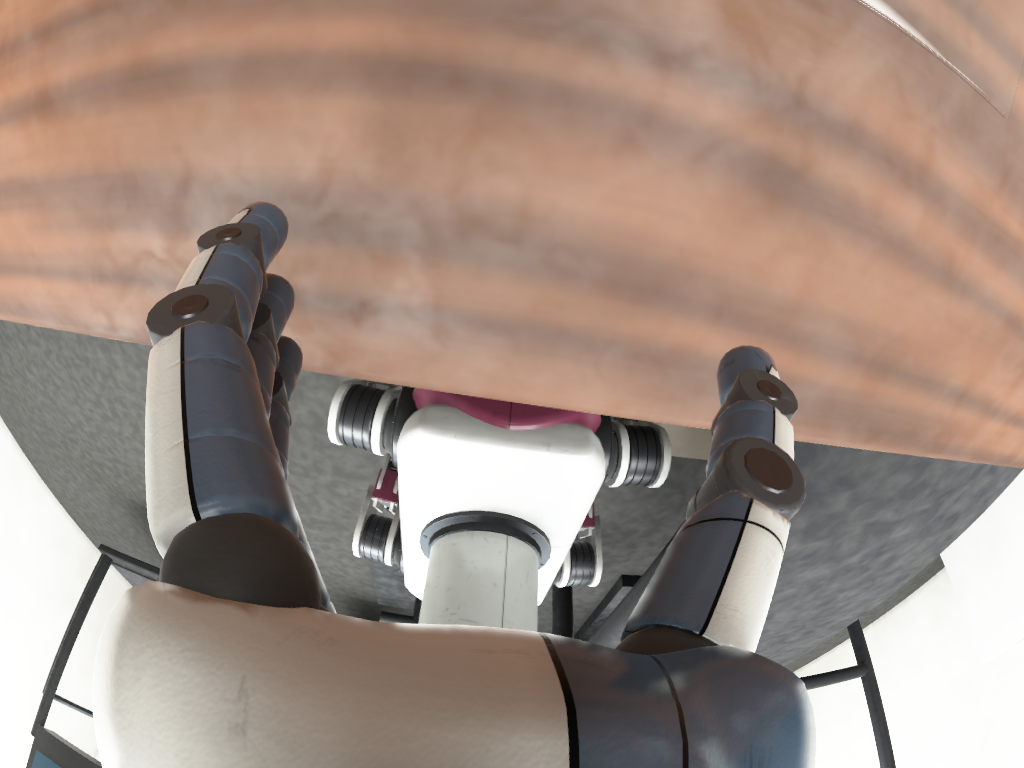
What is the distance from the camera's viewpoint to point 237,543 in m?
0.039

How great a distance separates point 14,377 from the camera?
1303 millimetres

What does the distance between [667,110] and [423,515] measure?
589mm

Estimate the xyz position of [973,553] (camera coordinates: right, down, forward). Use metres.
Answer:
(2.185, 0.803, 1.332)

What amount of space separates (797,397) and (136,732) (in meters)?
0.282

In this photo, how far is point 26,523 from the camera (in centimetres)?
170.0

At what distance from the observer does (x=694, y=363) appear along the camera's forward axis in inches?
8.60

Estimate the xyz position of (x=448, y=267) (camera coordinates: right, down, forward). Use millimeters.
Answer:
(-27, -49, 193)

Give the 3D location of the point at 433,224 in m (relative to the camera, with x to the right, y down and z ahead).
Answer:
(-0.032, -0.065, 0.181)

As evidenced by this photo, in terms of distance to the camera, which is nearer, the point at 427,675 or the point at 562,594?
the point at 427,675

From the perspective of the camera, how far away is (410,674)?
30 millimetres

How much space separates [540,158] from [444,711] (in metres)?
0.173

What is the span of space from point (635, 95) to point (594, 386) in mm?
137

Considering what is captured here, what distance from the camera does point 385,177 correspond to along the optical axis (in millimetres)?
168

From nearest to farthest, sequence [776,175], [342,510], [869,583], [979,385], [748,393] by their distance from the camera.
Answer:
[748,393] < [776,175] < [979,385] < [869,583] < [342,510]

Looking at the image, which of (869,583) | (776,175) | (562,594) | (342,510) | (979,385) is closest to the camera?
(776,175)

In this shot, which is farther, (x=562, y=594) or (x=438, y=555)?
(x=562, y=594)

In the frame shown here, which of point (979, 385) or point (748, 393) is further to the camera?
point (979, 385)

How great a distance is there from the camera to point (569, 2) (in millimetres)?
123

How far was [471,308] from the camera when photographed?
0.674 feet

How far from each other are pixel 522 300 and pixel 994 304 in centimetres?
29.4

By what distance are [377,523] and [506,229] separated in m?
0.777

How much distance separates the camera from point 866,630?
2.619 m
